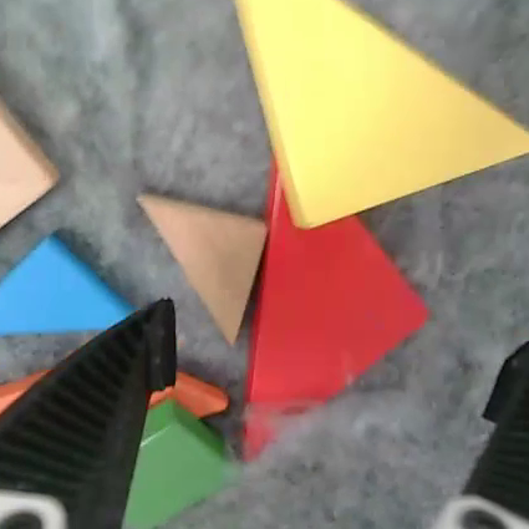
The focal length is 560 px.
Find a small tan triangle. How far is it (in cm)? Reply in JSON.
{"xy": [212, 249], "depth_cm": 14.8}
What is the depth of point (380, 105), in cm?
13.9
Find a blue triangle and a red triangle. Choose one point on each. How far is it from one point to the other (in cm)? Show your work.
Blue triangle: at (45, 293), depth ~ 14.3 cm
Red triangle: at (324, 306), depth ~ 15.5 cm
Gap in the image plane ~ 7.3 cm
Depth gap = 15.5 - 14.3 = 1.2 cm
Straight-line distance = sqrt(gap in the image plane**2 + depth gap**2) = sqrt(7.3**2 + 1.2**2) = 7.4 cm
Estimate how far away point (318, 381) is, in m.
0.162
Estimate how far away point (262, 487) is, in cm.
17.5
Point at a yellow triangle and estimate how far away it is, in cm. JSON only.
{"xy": [355, 106], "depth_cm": 13.8}
